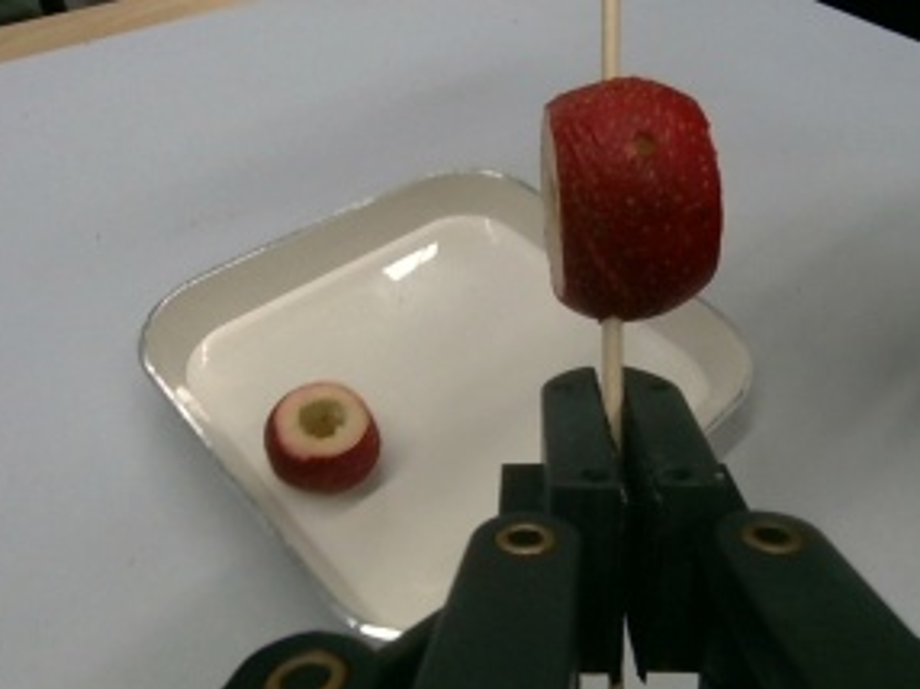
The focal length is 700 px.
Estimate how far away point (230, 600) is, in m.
0.18
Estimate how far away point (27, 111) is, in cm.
31.6
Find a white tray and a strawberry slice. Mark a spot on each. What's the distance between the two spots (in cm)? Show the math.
White tray: pixel (397, 301), depth ~ 25.0 cm
Strawberry slice: pixel (628, 152), depth ~ 7.7 cm
Difference across the image ~ 5.9 cm
Depth difference = 25.0 - 7.7 = 17.3 cm
Straight-line distance = sqrt(difference across the image**2 + depth difference**2) = sqrt(5.9**2 + 17.3**2) = 18.3 cm
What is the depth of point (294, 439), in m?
0.18
